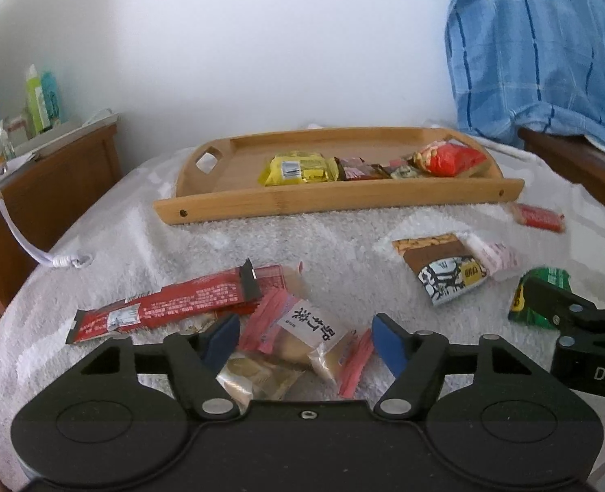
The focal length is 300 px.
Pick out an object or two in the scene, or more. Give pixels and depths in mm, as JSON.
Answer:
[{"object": "long wrapper", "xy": [168, 310], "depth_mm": 174}, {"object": "pink-ended cookie pack", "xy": [306, 334], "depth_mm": 149}]

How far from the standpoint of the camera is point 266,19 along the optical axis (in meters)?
0.532

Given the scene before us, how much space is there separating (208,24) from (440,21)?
542 millimetres

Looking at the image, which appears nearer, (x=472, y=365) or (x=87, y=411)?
(x=87, y=411)

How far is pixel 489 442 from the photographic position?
4.2cm

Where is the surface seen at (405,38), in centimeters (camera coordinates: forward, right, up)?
(56.0, 23.9, 48.7)

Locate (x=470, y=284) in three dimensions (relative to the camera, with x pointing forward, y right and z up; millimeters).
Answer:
(179, 111, -26)

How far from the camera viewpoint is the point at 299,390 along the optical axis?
147 millimetres

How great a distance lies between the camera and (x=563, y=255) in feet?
0.656

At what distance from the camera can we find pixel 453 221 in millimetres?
251

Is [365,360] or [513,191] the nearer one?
[365,360]

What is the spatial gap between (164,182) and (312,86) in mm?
421

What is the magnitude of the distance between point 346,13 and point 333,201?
0.552 meters

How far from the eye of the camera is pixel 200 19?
51.5cm

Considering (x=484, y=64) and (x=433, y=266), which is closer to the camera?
(x=433, y=266)

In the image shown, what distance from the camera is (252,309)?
0.597ft

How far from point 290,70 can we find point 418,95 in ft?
1.035

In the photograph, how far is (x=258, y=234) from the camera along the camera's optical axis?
25.5 centimetres
